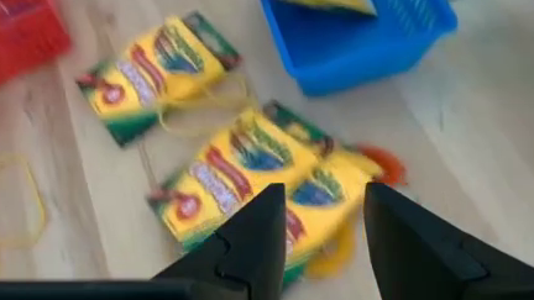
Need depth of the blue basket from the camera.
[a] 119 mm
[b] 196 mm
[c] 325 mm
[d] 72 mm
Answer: [c]
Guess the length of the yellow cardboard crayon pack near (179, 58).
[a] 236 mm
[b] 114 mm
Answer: [b]
